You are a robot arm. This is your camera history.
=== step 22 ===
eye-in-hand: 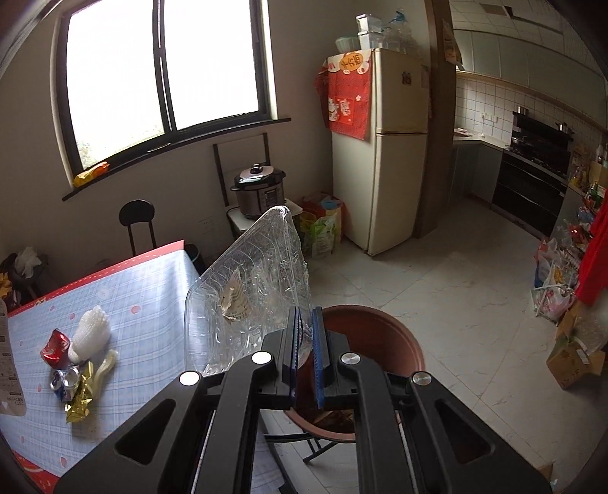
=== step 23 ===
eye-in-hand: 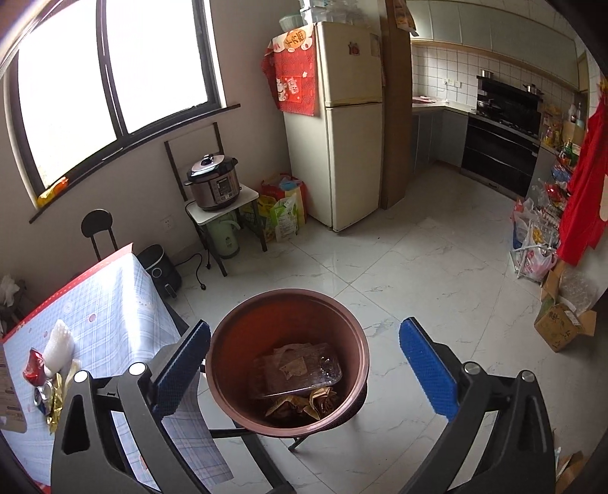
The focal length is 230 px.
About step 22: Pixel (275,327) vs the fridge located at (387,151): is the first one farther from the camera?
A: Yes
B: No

B

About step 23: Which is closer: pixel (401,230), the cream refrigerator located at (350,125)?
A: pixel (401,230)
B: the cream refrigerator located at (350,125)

B

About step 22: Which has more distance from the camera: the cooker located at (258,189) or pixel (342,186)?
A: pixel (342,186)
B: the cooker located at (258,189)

A

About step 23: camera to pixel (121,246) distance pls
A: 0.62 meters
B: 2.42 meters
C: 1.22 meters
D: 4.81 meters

C

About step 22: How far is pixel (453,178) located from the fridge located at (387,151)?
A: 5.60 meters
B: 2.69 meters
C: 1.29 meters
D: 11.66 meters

C

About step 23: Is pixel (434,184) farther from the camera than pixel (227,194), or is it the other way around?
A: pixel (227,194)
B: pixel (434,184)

B

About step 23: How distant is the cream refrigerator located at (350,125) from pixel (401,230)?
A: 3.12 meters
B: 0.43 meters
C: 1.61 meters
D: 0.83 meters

D

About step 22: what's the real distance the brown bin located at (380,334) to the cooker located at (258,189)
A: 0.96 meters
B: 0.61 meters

A

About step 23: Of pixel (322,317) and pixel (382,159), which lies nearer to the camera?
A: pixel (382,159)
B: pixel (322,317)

B

